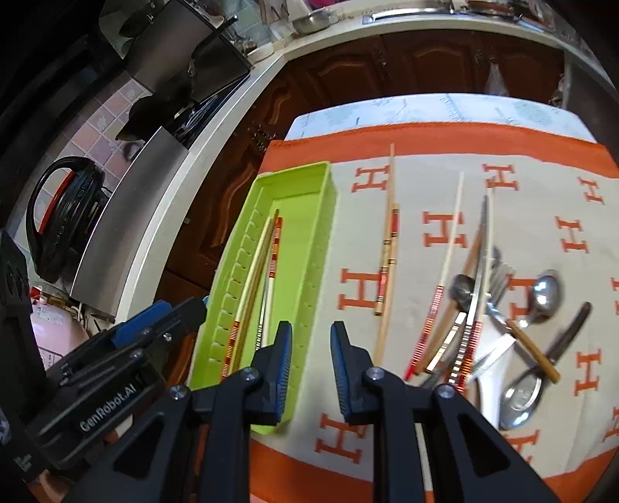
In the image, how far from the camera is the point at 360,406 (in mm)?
67

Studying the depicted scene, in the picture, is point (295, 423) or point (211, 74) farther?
point (211, 74)

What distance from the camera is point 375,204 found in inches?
10.53

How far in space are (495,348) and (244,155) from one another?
579mm

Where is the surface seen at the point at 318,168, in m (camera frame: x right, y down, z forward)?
(0.010, -0.122, 0.277)

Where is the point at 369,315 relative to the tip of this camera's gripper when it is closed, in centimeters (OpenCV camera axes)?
(5.6, 1.0, 8.9)

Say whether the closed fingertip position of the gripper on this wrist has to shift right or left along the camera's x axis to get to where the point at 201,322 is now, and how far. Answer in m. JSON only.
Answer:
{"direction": "left", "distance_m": 0.072}

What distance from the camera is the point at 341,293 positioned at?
241 mm

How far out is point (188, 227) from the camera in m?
0.378

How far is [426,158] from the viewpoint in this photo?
261 mm

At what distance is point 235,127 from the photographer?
0.439 metres

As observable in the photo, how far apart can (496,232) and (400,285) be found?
12.3cm

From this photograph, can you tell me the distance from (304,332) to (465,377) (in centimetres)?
15.4

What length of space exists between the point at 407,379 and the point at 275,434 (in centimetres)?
14.6

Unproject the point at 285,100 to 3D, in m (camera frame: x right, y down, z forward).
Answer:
(-0.083, -0.555, 0.644)

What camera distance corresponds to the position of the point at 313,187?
30.6 centimetres

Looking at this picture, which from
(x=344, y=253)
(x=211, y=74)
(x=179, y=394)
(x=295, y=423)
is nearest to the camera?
(x=179, y=394)

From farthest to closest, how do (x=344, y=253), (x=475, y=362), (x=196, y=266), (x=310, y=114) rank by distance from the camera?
(x=310, y=114) → (x=196, y=266) → (x=344, y=253) → (x=475, y=362)

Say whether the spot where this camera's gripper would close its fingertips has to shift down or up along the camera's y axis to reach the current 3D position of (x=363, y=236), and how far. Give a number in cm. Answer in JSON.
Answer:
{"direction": "up", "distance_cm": 6.9}

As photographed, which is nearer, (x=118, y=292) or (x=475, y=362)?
(x=475, y=362)

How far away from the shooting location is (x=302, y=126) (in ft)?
1.420

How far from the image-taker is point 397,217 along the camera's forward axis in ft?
0.808

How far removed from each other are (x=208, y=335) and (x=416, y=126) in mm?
411

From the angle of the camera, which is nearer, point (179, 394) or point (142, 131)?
point (179, 394)

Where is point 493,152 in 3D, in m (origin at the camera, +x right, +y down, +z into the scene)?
(0.247, -0.153, 0.217)

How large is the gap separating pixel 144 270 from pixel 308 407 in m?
0.291

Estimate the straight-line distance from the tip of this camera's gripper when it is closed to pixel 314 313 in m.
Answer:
0.114
